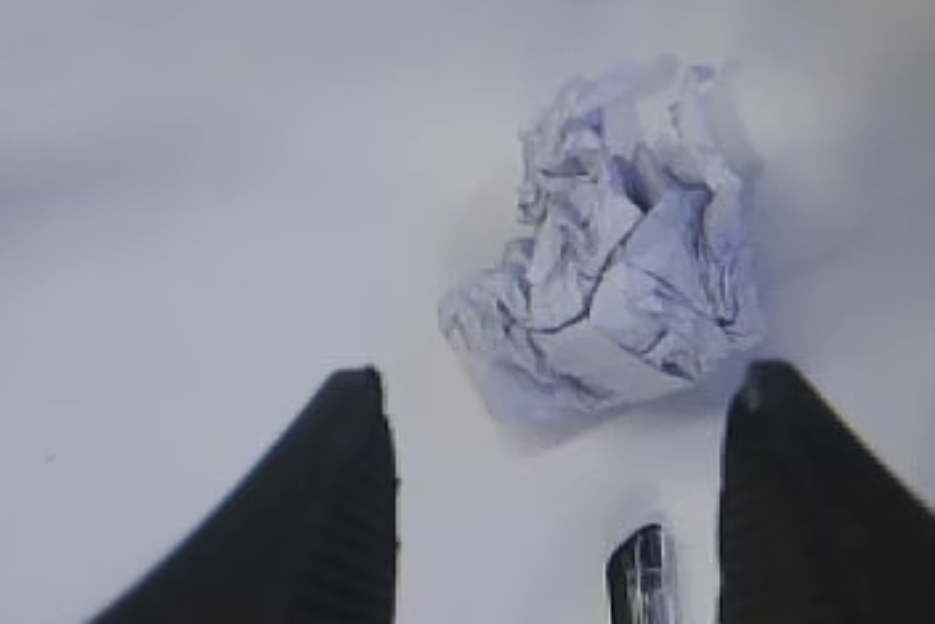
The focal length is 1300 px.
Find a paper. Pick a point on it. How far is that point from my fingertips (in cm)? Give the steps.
Where the fingertips would meet: pixel (547, 403), depth ≈ 12.1 cm
Paper: pixel (622, 301), depth ≈ 26.5 cm
Forward = object depth - fingertip depth = 26.5 - 12.1 = 14.4 cm
Right of the fingertips ≈ 1.4 cm
Down from the fingertips ≈ 1.0 cm
Straight-line distance = √(forward² + right² + down²) = √(14.4² + 1.4² + 1.0²) = 14.5 cm
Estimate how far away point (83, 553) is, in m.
0.291
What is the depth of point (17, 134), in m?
0.336
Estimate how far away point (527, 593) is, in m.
0.282
